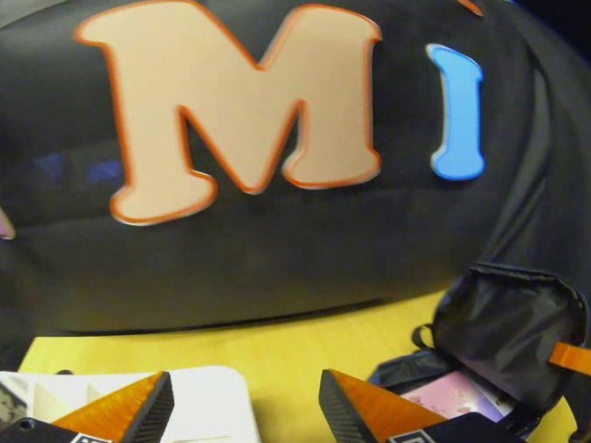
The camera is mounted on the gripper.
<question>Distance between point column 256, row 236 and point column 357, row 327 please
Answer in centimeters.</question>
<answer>32.9 cm</answer>
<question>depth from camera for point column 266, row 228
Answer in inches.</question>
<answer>14.8 in</answer>
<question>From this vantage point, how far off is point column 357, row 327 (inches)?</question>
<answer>21.0 in</answer>
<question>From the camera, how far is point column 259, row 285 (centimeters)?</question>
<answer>43.1 cm</answer>
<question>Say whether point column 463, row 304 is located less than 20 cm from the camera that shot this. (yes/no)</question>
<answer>no</answer>
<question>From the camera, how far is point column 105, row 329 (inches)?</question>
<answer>16.4 in</answer>
